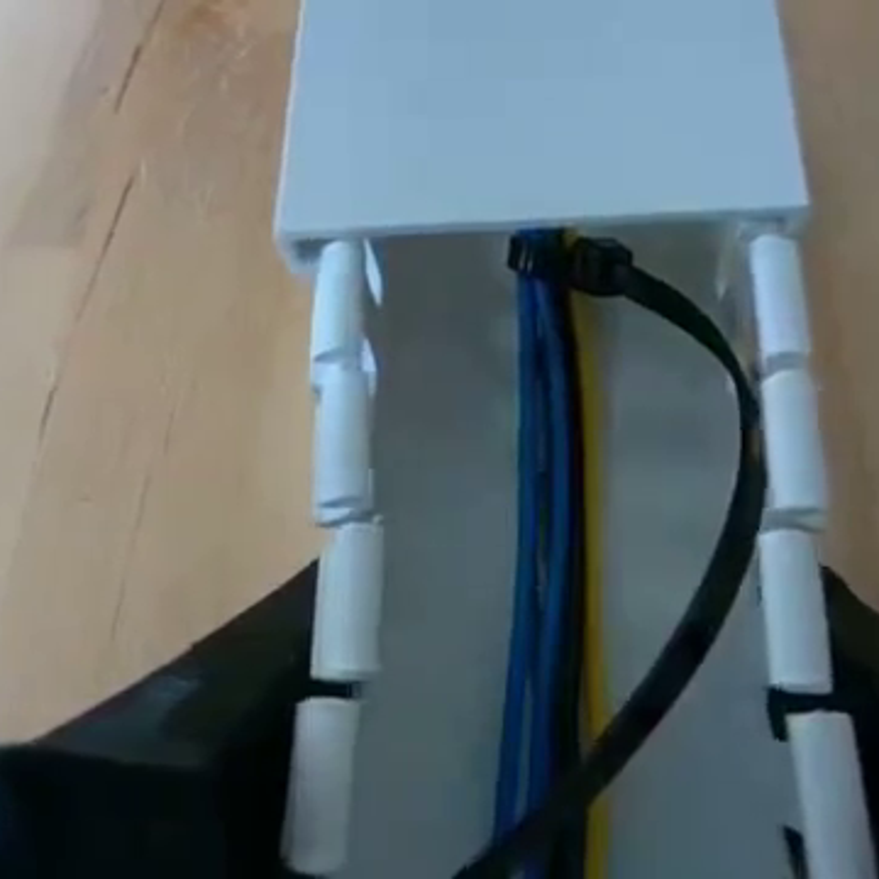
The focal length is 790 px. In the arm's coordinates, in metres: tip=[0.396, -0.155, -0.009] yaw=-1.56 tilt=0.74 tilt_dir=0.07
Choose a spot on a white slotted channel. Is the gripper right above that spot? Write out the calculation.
White slotted channel: at (340, 462)
Going straight down, the gripper lands at: (546, 590)
Error right in the image ~ -0.022 m
Error up in the image ~ 0.005 m
Image right, in the arm's axes = (cos(yaw), sin(yaw)) = (cos(-1.56), sin(-1.56)) = (0.011, -1.000)
Image up, in the arm's axes = (-sin(yaw), cos(yaw)) = (1.000, 0.011)
Move = error right * image right + error up * image up = -0.022 * (0.011, -1.000) + 0.005 * (1.000, 0.011) = (0.005, 0.022) m
New position = tip + move = (0.396, -0.155) + (0.005, 0.022) = (0.401, -0.133) m
Distance to move = sqrt(0.005**2 + 0.022**2) = 0.023 m
Lined up (within 0.02 m)? 0.023 >= 0.02, so no
